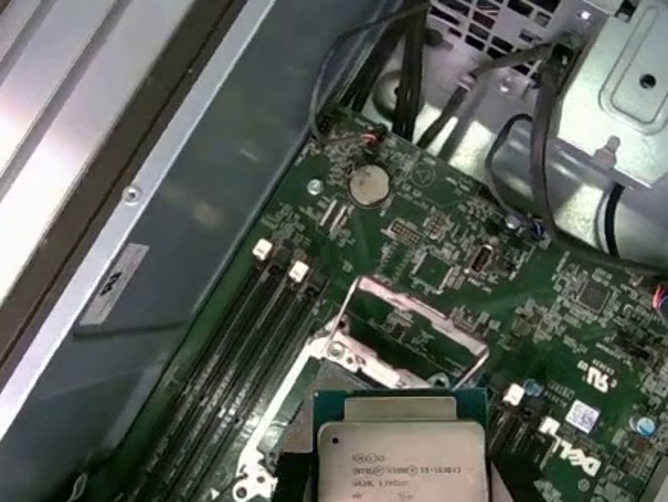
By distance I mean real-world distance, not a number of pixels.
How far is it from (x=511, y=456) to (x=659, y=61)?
6.23 inches

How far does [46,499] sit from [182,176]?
0.537 feet

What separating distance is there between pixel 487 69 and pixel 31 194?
0.858 feet

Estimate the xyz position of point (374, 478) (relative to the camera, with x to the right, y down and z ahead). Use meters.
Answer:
(0.010, 0.056, 0.153)

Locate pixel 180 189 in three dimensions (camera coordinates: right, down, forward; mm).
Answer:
(-51, -21, 205)

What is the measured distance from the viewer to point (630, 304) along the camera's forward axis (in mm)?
290

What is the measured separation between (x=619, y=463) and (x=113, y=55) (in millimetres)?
344

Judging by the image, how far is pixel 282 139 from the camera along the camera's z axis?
0.919 ft

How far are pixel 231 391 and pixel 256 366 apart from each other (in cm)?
1.7

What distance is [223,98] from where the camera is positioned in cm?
16.6

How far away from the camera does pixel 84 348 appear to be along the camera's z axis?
0.205 m

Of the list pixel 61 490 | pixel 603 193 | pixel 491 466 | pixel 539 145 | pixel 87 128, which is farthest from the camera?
pixel 87 128

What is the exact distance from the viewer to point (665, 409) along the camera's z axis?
28.6 centimetres

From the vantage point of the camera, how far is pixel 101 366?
228mm

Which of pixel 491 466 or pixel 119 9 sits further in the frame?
pixel 119 9

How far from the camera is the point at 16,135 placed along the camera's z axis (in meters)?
0.347

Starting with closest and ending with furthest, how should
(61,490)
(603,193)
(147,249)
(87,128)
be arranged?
(147,249) → (61,490) → (603,193) → (87,128)

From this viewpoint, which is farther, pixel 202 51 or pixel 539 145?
pixel 539 145

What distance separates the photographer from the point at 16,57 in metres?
0.349

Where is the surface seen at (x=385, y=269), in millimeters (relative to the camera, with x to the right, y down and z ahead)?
(26, 9, 301)

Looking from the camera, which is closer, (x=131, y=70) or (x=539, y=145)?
(x=539, y=145)

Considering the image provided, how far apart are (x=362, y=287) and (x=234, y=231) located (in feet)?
0.224

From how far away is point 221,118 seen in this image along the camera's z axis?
0.201 m
